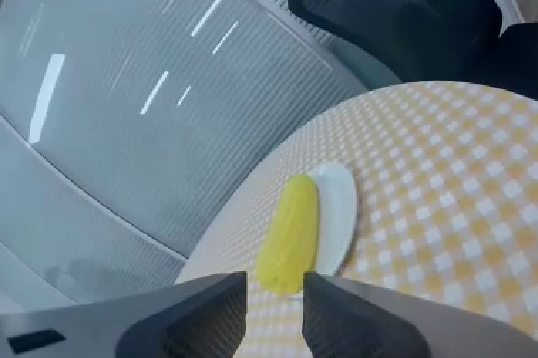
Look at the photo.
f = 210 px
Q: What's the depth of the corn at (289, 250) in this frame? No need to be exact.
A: Approximately 0.21 m.
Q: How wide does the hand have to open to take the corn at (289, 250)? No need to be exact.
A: About 0.05 m, judging by the image.
